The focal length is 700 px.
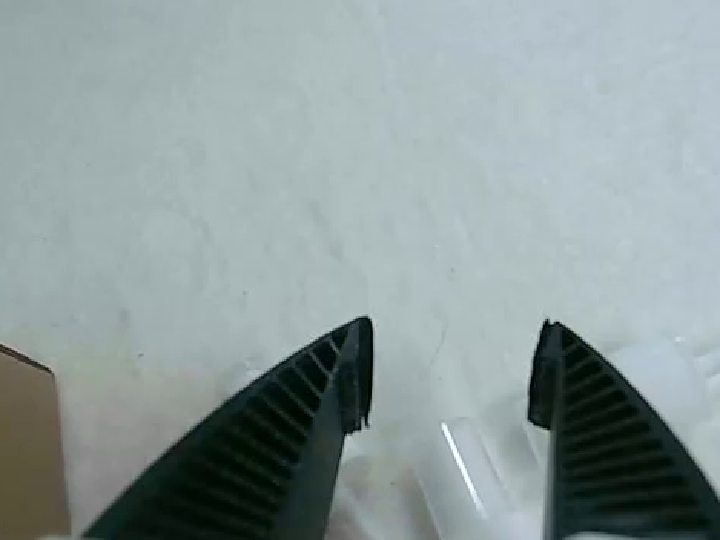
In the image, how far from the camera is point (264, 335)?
0.21m

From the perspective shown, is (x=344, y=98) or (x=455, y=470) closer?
(x=455, y=470)

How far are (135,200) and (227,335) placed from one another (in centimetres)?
6.6

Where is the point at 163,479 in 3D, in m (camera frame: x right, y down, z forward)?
(-0.026, 0.027, 0.094)

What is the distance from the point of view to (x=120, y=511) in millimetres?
88

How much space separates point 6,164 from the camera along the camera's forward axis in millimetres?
268

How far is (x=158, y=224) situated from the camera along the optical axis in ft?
0.79

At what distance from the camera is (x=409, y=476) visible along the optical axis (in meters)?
0.19

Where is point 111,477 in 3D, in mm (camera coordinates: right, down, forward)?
(-71, 59, 205)

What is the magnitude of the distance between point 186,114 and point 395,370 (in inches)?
5.07

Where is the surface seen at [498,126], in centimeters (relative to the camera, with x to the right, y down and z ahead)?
(4.6, -4.8, 23.1)

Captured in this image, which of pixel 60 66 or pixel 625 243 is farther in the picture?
pixel 60 66

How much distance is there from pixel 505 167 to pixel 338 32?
0.291 feet

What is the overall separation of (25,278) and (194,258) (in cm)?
6.0

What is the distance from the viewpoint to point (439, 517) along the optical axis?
0.562 ft

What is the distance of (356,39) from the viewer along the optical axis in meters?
0.26

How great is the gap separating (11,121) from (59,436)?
13.5 centimetres

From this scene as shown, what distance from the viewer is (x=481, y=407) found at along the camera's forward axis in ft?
0.63

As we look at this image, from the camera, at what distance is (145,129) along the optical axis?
26.1cm

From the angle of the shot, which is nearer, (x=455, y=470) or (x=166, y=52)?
(x=455, y=470)

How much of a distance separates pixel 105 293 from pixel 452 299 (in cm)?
11.4
